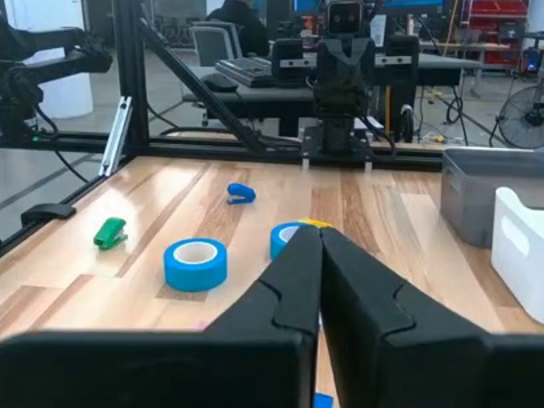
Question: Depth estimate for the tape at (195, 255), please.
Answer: Around 43.5cm.

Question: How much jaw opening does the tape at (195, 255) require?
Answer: Around 5.9cm.

